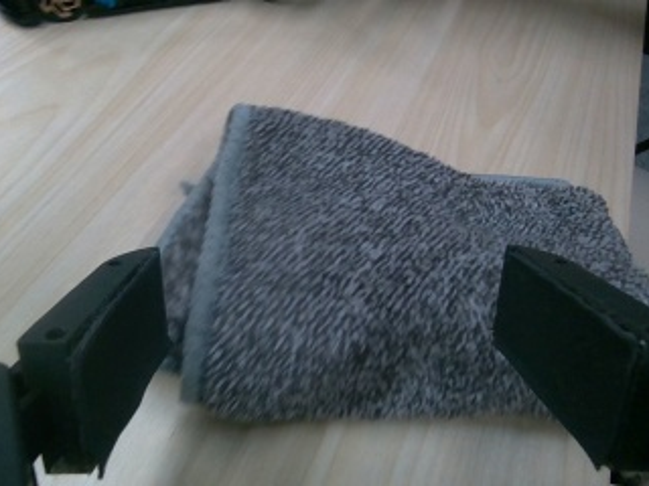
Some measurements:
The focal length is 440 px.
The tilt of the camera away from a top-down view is 32°.
